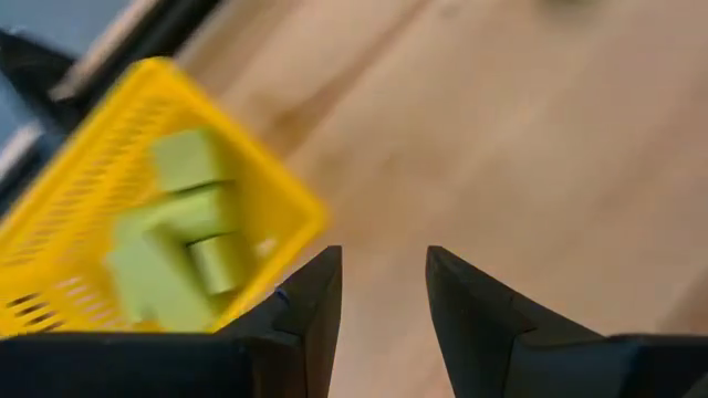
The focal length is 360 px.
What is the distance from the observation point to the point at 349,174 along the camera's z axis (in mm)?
218

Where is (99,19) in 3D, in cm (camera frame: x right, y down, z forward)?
(-16.7, -11.9, 23.0)

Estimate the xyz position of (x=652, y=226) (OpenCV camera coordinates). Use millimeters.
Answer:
(173, 14, 207)

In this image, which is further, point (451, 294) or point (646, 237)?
point (646, 237)

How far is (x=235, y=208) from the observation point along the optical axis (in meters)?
0.214

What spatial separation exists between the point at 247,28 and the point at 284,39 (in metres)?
0.025

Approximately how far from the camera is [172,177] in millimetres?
190

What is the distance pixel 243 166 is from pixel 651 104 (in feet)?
0.799

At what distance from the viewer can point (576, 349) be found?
4.6cm

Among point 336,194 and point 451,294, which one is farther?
point 336,194

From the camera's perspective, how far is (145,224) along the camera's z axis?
0.190 metres

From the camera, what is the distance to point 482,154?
213 millimetres

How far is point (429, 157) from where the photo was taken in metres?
0.215

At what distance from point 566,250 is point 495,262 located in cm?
4.3

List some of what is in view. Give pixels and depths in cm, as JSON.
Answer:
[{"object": "yellow bin", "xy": [66, 254], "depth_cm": 21.2}]

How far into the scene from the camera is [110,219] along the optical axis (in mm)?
217

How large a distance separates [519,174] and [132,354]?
216mm
